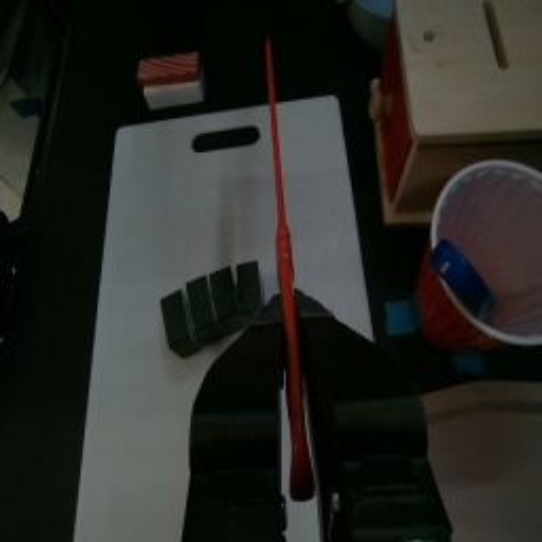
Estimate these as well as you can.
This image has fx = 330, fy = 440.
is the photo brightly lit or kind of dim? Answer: kind of dim
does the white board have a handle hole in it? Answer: yes, near the top
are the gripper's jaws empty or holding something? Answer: they're holding a thin red object.
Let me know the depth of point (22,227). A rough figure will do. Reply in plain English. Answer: Its depth is about 0.36 m.
